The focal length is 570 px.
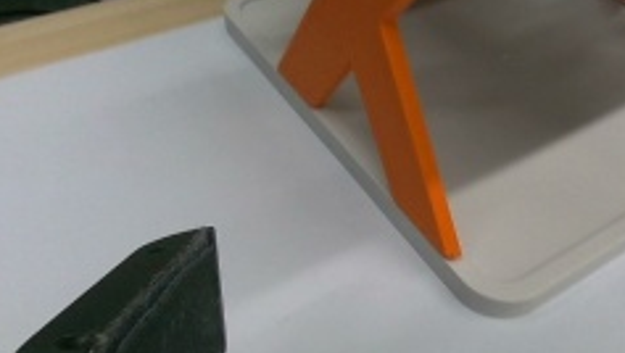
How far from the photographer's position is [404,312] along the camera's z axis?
0.217m

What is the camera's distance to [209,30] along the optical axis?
361 mm

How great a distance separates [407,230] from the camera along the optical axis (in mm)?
239

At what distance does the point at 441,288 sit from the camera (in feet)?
0.735

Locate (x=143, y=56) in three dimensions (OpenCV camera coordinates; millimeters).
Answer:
(-91, -66, 344)

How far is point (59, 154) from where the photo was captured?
0.290 meters

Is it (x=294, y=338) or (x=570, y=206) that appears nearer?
(x=294, y=338)

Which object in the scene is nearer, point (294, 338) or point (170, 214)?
point (294, 338)

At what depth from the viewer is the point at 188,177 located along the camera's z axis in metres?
0.275

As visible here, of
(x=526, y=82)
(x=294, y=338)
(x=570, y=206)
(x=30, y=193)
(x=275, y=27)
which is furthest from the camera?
(x=275, y=27)

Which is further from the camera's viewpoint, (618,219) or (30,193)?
(30,193)

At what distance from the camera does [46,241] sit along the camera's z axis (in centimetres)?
25.3

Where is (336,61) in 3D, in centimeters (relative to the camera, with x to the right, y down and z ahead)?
(1.1, -4.7, 24.3)

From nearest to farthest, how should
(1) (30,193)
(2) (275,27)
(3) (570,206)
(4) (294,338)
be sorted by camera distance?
(4) (294,338), (3) (570,206), (1) (30,193), (2) (275,27)

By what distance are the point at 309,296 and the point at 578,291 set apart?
110 mm

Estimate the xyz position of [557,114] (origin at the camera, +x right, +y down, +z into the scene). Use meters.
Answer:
(0.127, -0.033, 0.284)

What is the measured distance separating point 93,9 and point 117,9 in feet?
0.050

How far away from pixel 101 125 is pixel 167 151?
4.0 centimetres

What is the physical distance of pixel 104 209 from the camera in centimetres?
26.4

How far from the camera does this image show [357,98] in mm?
293

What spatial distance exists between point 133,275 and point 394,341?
5.88 inches

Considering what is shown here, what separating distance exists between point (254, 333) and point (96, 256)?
0.075m

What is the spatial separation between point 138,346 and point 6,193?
0.231m
